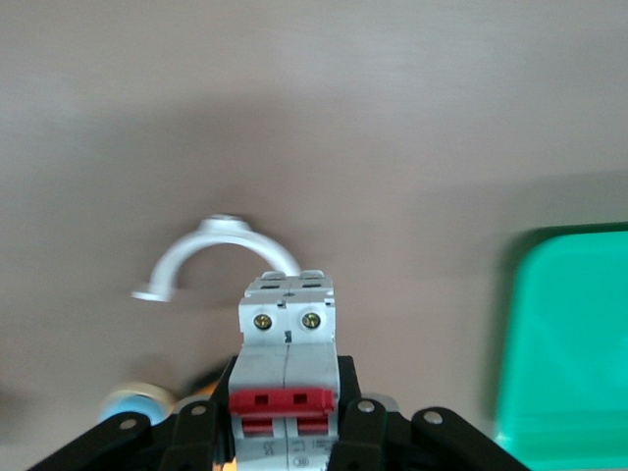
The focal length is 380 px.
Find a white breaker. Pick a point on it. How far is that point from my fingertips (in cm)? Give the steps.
Where the fingertips would meet: at (291, 375), depth ~ 16.4 cm
White breaker: at (285, 380), depth ~ 12.6 cm
Ahead = object depth - fingertip depth = 12.6 - 16.4 = -3.8 cm
Right of the fingertips ~ 0.0 cm
Down from the fingertips ~ -1.2 cm
Total distance = sqrt(ahead**2 + right**2 + down**2) = sqrt((-3.8)**2 + 0.0**2 + (-1.2)**2) = 4.0 cm
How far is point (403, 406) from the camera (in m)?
0.39
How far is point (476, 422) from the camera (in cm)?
40.3
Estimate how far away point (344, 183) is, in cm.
30.7
